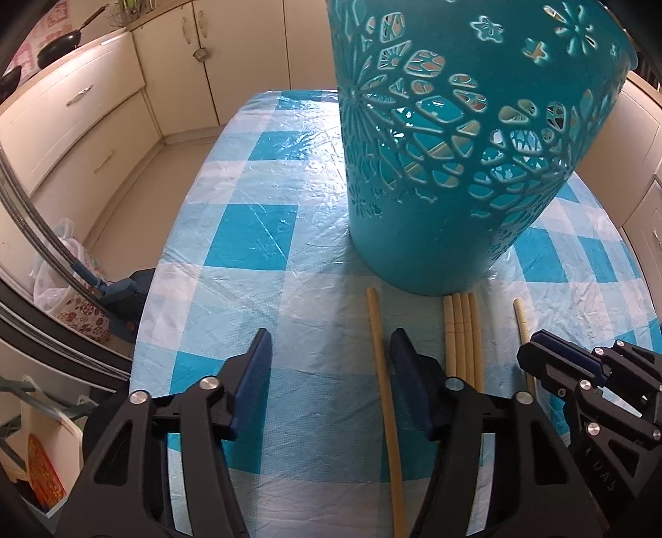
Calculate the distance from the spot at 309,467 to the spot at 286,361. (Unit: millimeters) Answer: Around 56 millimeters.
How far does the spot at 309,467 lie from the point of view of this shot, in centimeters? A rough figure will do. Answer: Around 9 centimeters.
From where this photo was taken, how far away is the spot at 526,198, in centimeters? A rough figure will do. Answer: Around 7 centimeters.
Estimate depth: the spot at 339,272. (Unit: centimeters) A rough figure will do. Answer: Around 15 centimeters.
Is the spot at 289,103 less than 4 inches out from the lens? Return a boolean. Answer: False
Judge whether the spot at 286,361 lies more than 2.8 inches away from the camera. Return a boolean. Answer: True
